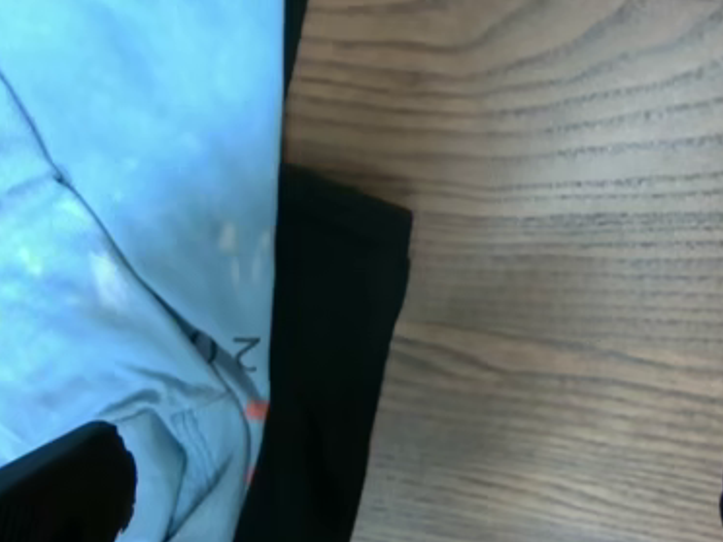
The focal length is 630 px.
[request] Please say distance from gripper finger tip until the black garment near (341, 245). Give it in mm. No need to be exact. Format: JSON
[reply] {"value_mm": 134}
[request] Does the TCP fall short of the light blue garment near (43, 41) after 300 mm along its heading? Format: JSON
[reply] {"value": false}
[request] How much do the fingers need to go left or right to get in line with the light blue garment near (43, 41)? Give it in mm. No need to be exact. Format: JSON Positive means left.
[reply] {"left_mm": 130}
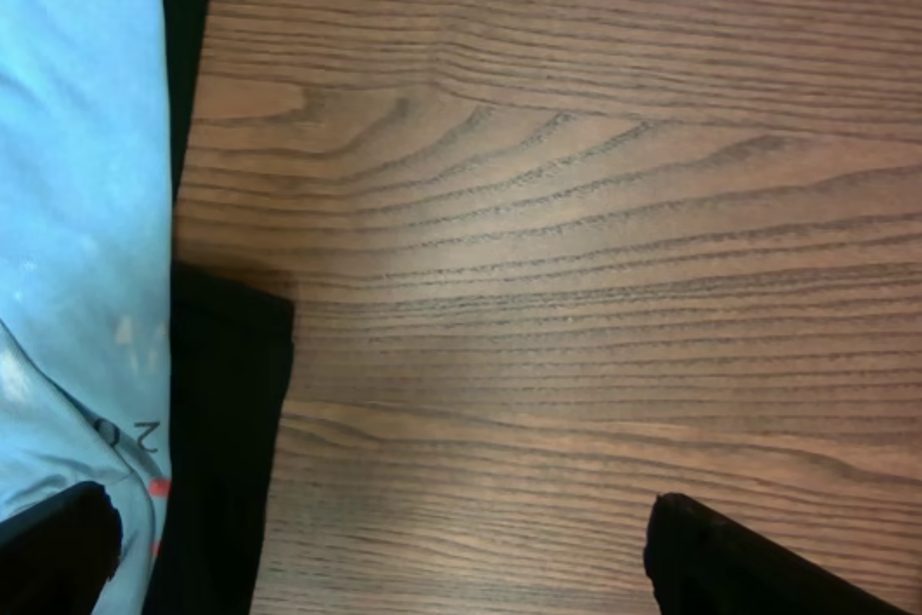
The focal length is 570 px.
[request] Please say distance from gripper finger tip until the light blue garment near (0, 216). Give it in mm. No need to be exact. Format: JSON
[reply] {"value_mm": 189}
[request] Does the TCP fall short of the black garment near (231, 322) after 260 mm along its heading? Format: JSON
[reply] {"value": false}
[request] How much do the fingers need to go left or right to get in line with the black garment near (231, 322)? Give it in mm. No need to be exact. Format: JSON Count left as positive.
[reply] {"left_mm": 58}
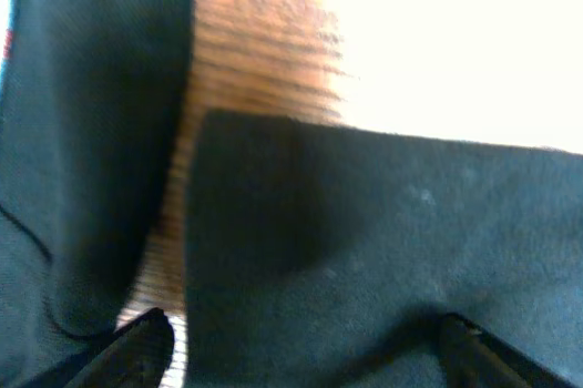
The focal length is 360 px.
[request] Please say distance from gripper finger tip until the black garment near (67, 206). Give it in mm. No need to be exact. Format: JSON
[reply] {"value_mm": 64}
